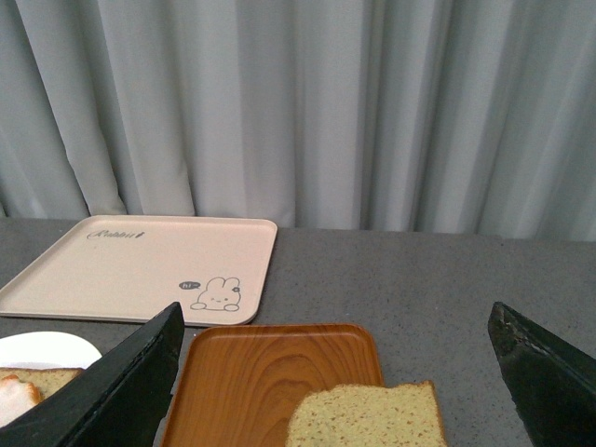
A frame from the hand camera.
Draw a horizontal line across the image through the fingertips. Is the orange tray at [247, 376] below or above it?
In the image, the orange tray at [247, 376] is below the fingertips.
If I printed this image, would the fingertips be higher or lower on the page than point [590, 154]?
In the image, the fingertips appear lower than point [590, 154].
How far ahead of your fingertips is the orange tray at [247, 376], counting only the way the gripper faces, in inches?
7.8 inches or so.
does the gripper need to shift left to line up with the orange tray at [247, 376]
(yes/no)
Yes
